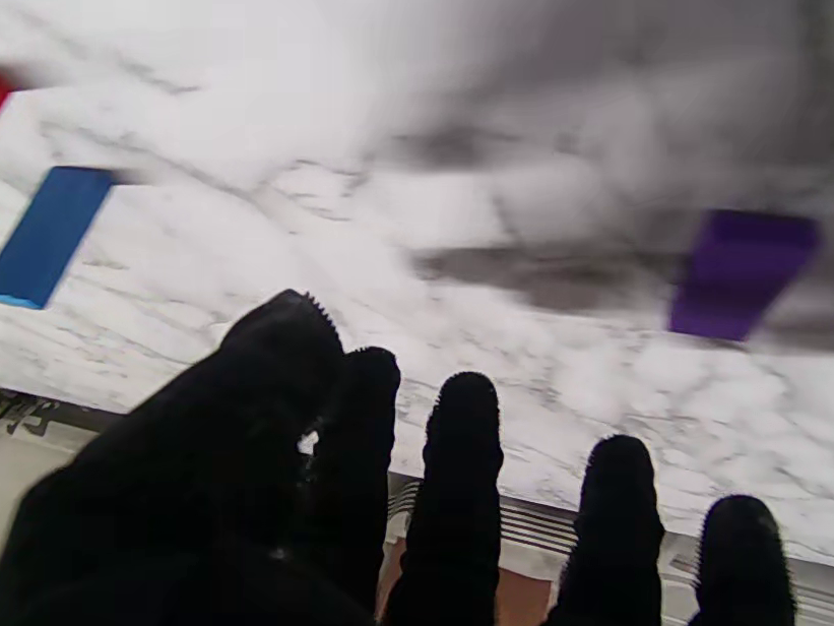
- Starting above the purple domino @ x=753, y=250, does the gripper need to move right in the image to reach the blue domino @ x=21, y=280?
- No.
- A robot computes the horizontal offset from the blue domino @ x=21, y=280 to the purple domino @ x=753, y=250 in image pixels, with x increasing rightward. Is that offset negative or positive?
- Positive.
